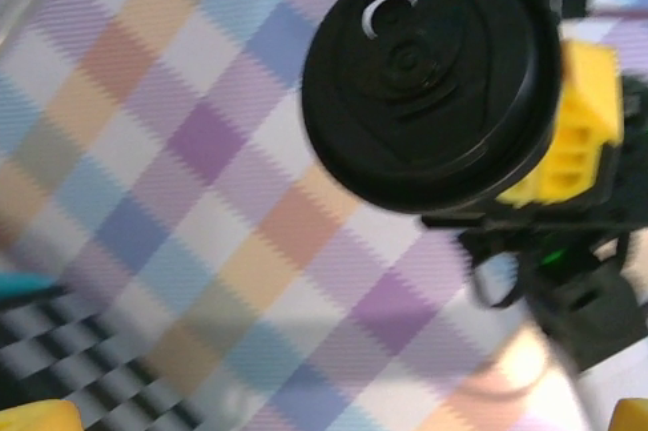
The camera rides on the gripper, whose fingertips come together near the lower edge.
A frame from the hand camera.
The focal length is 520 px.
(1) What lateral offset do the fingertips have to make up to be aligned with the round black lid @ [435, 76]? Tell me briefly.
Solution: Estimate: 3 cm right.
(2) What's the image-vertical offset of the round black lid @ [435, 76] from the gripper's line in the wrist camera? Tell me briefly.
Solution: Should be 5 cm up.
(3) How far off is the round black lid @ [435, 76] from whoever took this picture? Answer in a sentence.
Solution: The depth is 15 cm.
